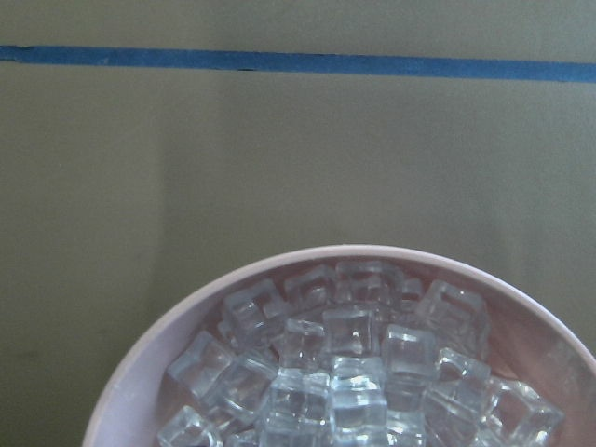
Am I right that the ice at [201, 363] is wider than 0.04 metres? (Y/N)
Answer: N.
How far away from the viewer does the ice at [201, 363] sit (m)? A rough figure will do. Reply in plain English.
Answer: Looks like 0.20 metres.
